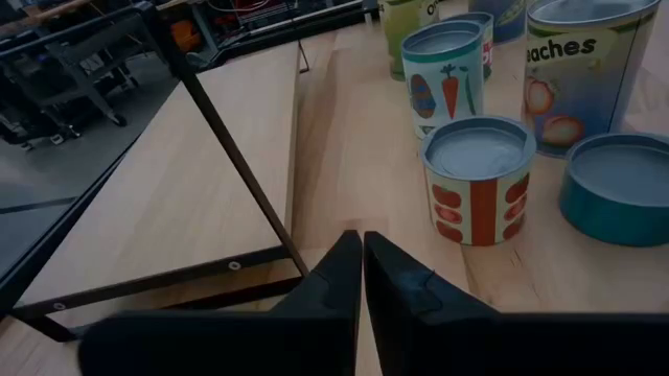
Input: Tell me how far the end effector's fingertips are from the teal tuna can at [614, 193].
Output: 16.9 cm.
